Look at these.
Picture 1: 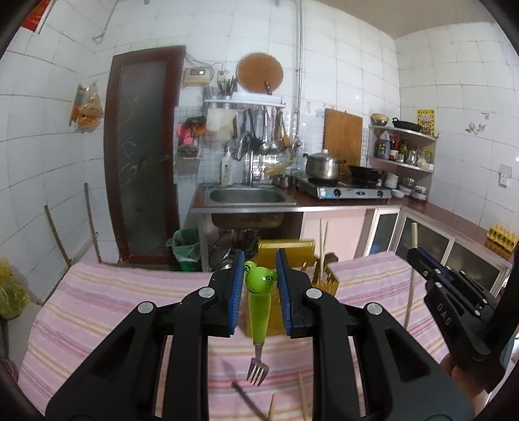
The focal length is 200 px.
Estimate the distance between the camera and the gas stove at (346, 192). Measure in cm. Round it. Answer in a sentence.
The gas stove at (346, 192) has a depth from the camera of 123 cm.
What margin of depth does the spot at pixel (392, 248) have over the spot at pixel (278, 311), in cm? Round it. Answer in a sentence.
The camera's distance to the spot at pixel (392, 248) is greater than its distance to the spot at pixel (278, 311) by 110 cm.
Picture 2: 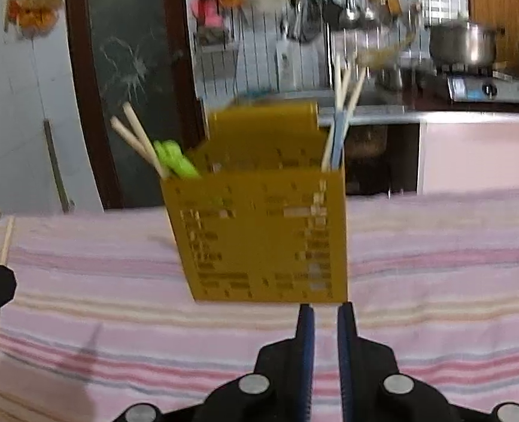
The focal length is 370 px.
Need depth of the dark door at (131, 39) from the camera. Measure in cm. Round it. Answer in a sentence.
The z-distance from the camera to the dark door at (131, 39) is 150 cm.
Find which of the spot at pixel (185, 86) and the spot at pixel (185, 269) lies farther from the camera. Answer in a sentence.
Of the spot at pixel (185, 86) and the spot at pixel (185, 269), the more remote from the camera is the spot at pixel (185, 86).
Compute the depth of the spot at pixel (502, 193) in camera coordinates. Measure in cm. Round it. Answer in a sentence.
The spot at pixel (502, 193) is at a depth of 44 cm.
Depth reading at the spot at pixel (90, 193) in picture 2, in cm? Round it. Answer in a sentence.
Relative to the camera, the spot at pixel (90, 193) in picture 2 sits at a depth of 185 cm.
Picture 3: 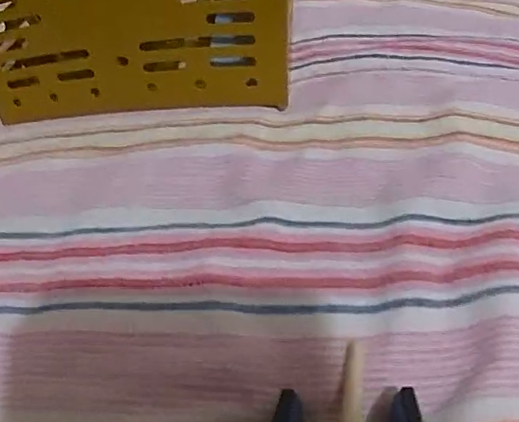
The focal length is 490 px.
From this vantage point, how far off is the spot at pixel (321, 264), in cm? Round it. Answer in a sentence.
The spot at pixel (321, 264) lies at roughly 15 cm from the camera.
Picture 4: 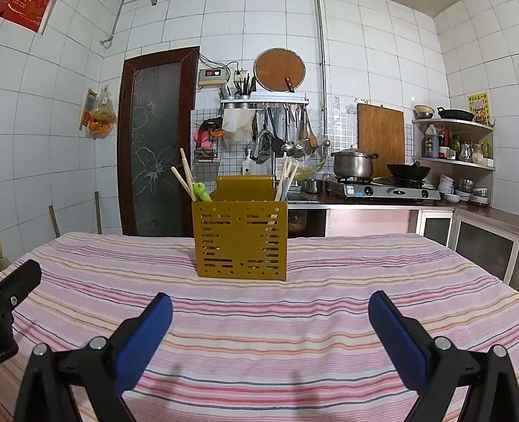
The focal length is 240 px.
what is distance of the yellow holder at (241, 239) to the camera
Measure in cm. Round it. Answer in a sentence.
The distance between the lens and the yellow holder at (241, 239) is 37 cm.
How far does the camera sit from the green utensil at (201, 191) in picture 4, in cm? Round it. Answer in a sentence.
The estimated depth of the green utensil at (201, 191) in picture 4 from the camera is 36 cm.
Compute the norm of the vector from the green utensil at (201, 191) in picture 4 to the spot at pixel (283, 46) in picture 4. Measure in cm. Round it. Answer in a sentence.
Taking depth into account, the green utensil at (201, 191) in picture 4 and the spot at pixel (283, 46) in picture 4 are 168 cm apart.
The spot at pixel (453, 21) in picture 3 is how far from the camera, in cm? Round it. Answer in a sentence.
The camera sees the spot at pixel (453, 21) in picture 3 at a depth of 27 cm.
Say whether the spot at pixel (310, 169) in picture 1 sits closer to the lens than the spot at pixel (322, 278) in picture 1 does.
no
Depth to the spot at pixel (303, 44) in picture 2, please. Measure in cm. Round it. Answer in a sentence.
Measured from the camera, the spot at pixel (303, 44) in picture 2 is 136 cm away.
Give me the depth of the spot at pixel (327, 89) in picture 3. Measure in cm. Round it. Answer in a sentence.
In camera coordinates, the spot at pixel (327, 89) in picture 3 has a depth of 22 cm.
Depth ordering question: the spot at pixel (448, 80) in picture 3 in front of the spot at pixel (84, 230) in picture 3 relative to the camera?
no
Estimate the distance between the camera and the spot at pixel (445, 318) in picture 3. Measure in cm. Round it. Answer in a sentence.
The depth of the spot at pixel (445, 318) in picture 3 is 13 cm.
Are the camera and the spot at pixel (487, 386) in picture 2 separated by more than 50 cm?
no
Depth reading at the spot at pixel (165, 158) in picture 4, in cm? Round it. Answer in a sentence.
The spot at pixel (165, 158) in picture 4 is at a depth of 165 cm.
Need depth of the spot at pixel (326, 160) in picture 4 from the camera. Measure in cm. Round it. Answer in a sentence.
The photo places the spot at pixel (326, 160) in picture 4 at a depth of 162 cm.
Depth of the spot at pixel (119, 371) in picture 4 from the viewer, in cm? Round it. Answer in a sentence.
The spot at pixel (119, 371) in picture 4 lies at roughly 5 cm from the camera.
